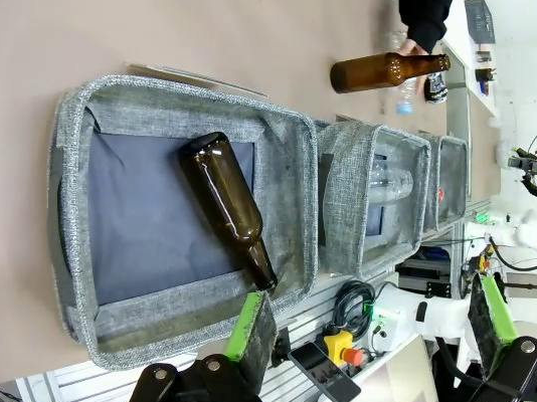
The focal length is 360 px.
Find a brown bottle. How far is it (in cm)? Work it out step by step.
Pixel: (228, 207)
Endpoints: (210, 224), (256, 203)
Apparent size = √((256 - 210)² + (224 - 203)²) = 51 px
Real size ≈ 5.5 cm
Depth = focal length · real size / apparent size = 360 · 5.5 / 51 = 38.8 cm
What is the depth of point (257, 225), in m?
0.40
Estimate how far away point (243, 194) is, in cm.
38.6
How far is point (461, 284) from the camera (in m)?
1.94
